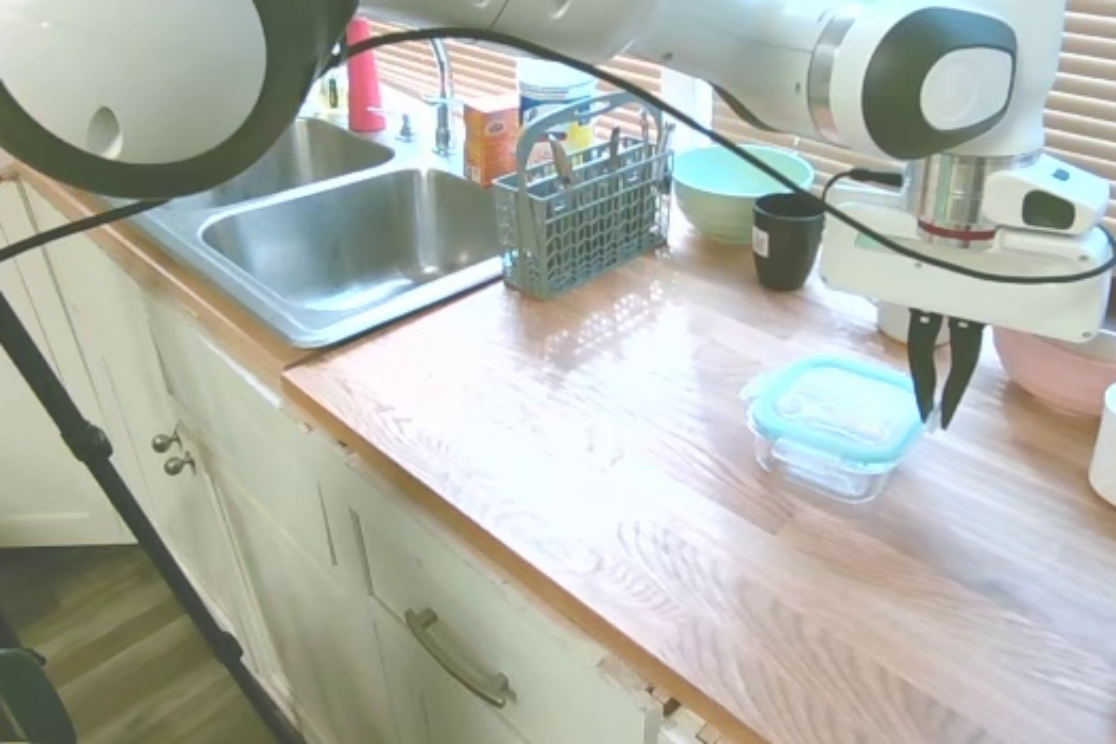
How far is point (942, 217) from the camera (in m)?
0.550
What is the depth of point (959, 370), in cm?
61.6
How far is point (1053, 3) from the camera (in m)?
0.491
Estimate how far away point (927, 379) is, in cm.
63.4
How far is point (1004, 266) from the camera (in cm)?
56.5
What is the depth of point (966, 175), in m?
0.532
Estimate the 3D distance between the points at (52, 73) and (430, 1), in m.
0.148
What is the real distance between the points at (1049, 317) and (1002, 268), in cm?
4.4
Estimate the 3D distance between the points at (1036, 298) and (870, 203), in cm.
12.8
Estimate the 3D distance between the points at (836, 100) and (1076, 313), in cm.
22.2
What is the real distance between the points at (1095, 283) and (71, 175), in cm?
54.1
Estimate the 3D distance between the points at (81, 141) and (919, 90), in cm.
39.0
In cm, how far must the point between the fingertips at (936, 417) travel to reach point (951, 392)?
3.5
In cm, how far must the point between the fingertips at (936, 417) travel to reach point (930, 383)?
3.6
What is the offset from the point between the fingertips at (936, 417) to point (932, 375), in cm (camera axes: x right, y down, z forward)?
-1.2, -3.5, -2.2
